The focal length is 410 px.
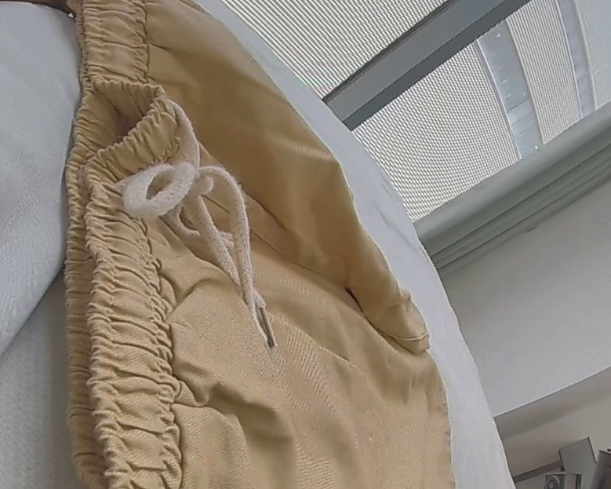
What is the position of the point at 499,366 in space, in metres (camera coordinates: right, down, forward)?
(0.952, 0.518, 1.949)

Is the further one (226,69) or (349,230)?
(349,230)

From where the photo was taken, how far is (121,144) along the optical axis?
0.441 feet

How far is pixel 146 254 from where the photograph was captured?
126 millimetres

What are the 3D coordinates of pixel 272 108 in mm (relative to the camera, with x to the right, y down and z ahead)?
(-14, -68, 210)

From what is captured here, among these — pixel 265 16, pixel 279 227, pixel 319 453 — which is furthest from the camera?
pixel 265 16

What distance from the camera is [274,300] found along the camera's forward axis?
0.218 m

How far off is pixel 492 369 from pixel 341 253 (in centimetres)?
196.2

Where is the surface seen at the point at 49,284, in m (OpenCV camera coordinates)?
(-0.078, 0.010, 0.108)

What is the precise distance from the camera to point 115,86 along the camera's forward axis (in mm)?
145

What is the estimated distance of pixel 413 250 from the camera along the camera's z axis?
3.619 feet

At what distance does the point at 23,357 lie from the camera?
92 mm

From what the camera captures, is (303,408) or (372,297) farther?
(372,297)

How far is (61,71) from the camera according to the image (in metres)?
0.140

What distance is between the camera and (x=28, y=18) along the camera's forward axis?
0.135m

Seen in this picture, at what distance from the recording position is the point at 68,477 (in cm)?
8.4

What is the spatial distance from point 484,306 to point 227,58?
213.1cm

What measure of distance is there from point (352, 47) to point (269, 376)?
156.0 centimetres

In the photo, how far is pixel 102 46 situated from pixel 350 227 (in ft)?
0.600

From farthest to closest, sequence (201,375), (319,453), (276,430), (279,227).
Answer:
(279,227) → (319,453) → (276,430) → (201,375)

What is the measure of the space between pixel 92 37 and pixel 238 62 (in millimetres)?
69

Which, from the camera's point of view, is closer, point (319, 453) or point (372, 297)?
point (319, 453)

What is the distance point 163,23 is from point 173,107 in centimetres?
5.5
